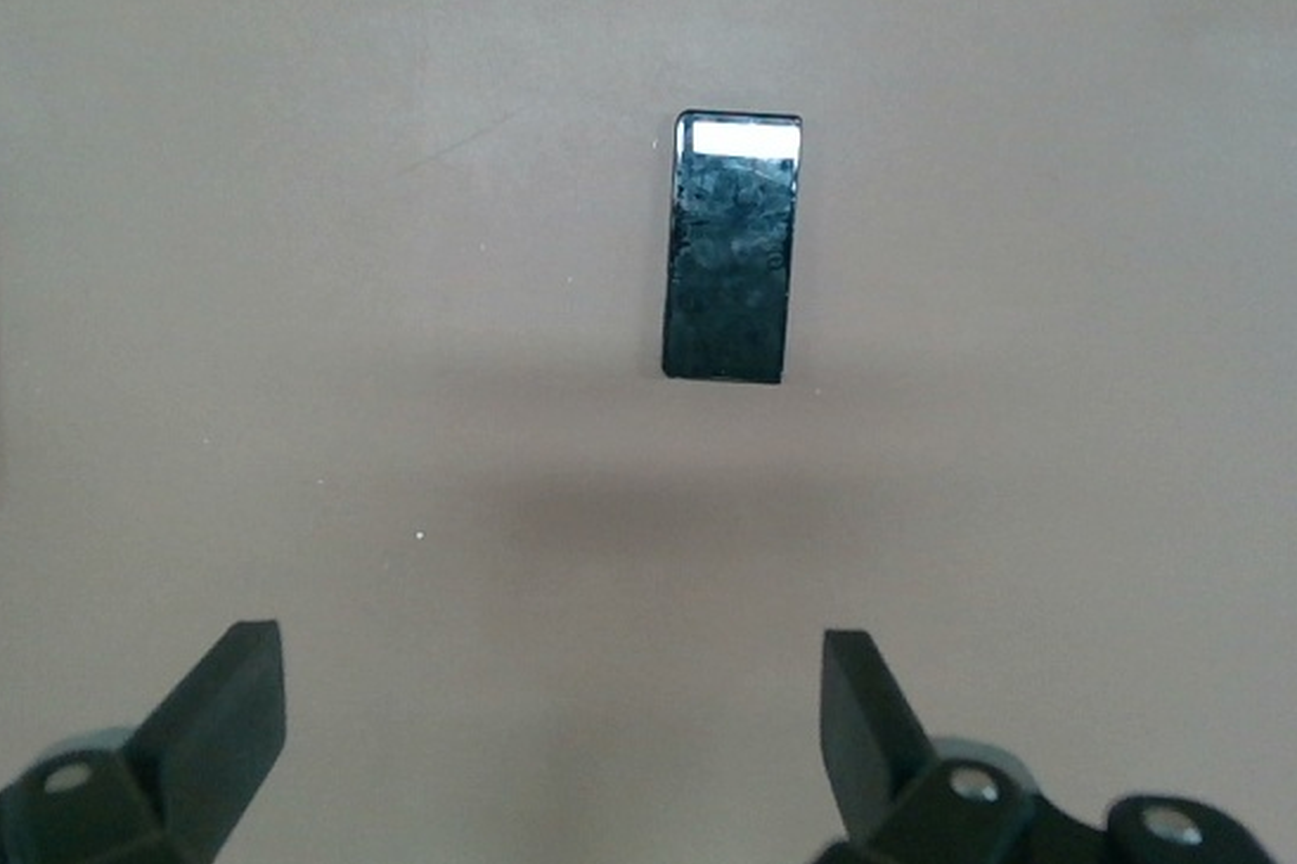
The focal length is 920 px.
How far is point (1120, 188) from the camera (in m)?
0.538
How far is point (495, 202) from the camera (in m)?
0.539
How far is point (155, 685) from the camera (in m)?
0.576
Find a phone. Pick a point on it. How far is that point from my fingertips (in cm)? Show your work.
Where the fingertips would meet: at (561, 649), depth ≈ 16.4 cm
Phone: at (734, 159), depth ≈ 53.0 cm
Forward = object depth - fingertip depth = 53.0 - 16.4 = 36.6 cm
Right of the fingertips ≈ 7.6 cm
Down from the fingertips ≈ -15.0 cm
Distance = sqrt(forward^2 + right^2 + down^2) = sqrt(36.6^2 + 7.6^2 + (-15.0)^2) = 40.3 cm
